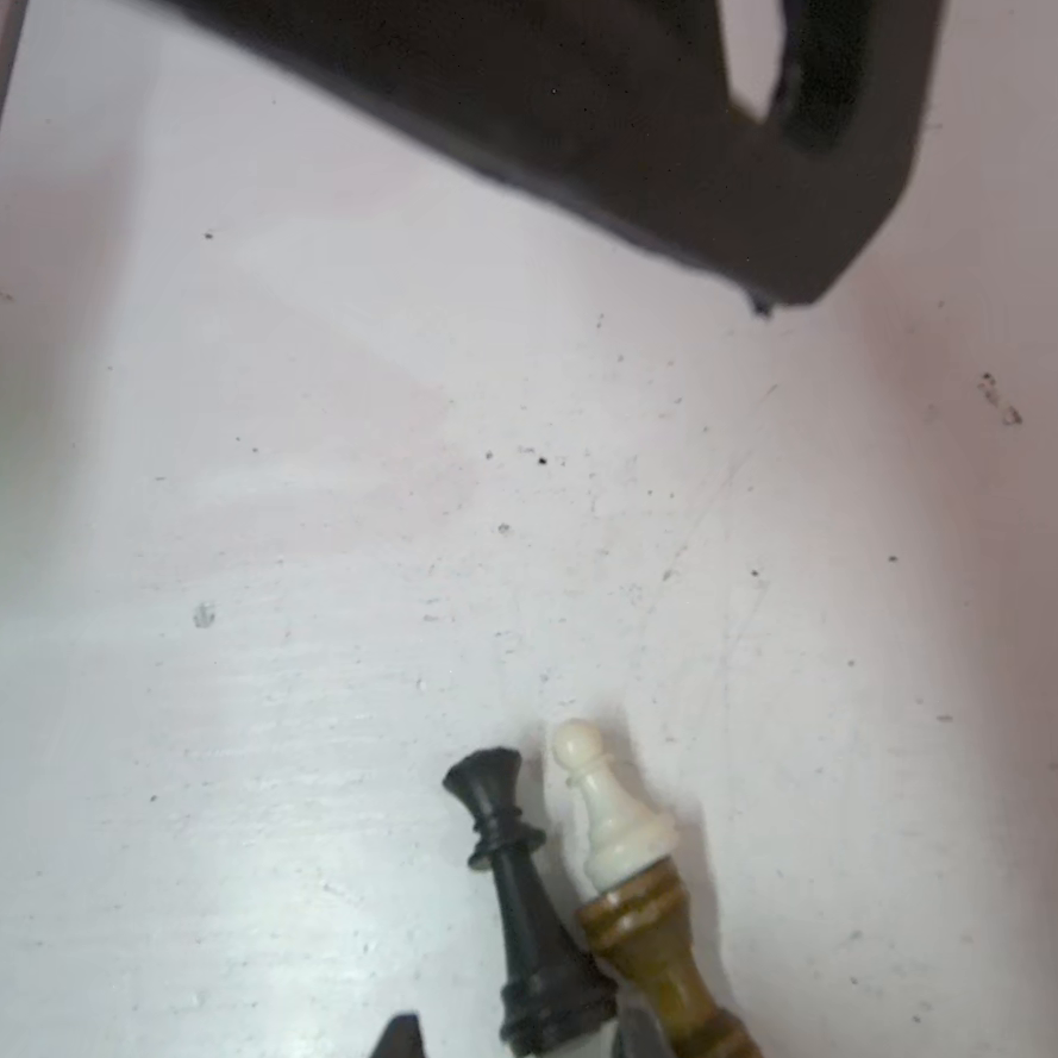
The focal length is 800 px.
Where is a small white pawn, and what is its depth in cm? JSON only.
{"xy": [628, 834], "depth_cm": 12.2}
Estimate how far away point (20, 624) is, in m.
0.17
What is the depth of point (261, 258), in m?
0.19
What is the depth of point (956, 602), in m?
0.14
